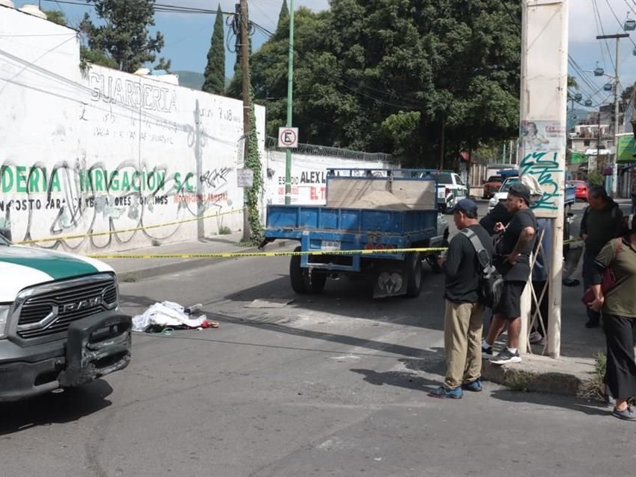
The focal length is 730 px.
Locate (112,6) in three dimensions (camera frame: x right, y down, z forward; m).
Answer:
(-15.69, -17.71, 55.93)

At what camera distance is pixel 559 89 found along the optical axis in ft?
23.4

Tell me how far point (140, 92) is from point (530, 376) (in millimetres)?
14179

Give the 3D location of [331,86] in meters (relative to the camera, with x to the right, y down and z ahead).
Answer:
(0.70, -7.91, 37.96)

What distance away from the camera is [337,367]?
767 centimetres

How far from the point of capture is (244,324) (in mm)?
10031

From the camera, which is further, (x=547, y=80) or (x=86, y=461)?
(x=547, y=80)

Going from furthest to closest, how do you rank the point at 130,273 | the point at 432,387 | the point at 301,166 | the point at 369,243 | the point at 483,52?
the point at 483,52 → the point at 301,166 → the point at 130,273 → the point at 369,243 → the point at 432,387

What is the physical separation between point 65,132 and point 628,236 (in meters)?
13.2

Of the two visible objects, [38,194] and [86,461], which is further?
[38,194]

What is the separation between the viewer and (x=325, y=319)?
10.4 metres

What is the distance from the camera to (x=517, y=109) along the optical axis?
116 ft

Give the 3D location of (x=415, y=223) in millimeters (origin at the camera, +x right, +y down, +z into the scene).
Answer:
(1547, -242, 11582)

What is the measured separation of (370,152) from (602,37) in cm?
2456

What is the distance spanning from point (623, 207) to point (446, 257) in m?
37.3

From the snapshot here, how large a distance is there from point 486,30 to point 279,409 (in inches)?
1260

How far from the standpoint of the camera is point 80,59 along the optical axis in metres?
16.7

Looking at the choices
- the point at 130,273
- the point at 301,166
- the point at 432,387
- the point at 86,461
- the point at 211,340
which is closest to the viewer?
the point at 86,461

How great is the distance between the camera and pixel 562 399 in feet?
21.6

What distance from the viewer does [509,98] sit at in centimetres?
3506

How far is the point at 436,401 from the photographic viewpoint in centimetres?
650

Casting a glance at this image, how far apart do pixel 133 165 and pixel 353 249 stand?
9298 mm

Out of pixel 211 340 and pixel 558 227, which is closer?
pixel 558 227
